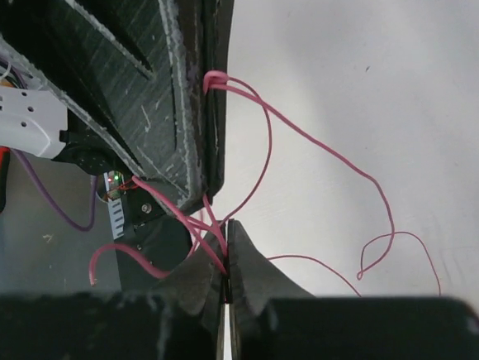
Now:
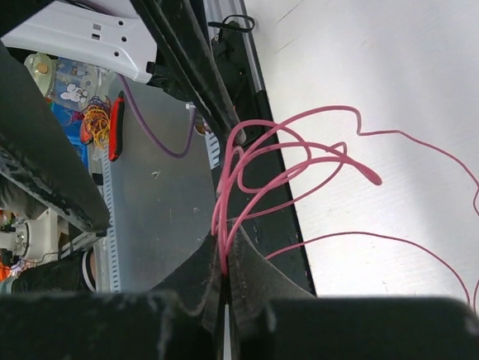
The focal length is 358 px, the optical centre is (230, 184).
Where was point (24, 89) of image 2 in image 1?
moved
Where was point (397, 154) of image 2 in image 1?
[296, 243]
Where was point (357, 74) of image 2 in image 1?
[261, 165]
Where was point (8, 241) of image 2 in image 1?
out of view
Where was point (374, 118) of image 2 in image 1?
[276, 208]
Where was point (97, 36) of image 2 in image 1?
out of view
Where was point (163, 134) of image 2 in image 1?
[58, 195]
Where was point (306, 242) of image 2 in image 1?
hidden
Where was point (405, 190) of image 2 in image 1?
[303, 276]
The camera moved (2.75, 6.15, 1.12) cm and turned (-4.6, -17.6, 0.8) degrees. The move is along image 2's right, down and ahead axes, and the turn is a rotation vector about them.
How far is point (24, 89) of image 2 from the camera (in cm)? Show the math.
Same point in image 1: it moved, so can't triangulate
Depth: about 11.1 cm
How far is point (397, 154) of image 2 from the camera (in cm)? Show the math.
Same point in image 1: (296, 243)
Lens distortion: small
Corrected for the turn = (296, 243) rotated by (4.6, 17.6, -0.8) degrees = (420, 217)
Parallax in y = 217 - 154 = 63 px
Pixels from centre = 217 - 184 = 33 px
Depth = (focal length * move down - pixels from centre * move ahead) / parallax = (358 * 6.15 - 33 * 1.12) / 63 = (2201.7 - 36.96) / 63 = 2164.74 / 63 = 34.4 cm
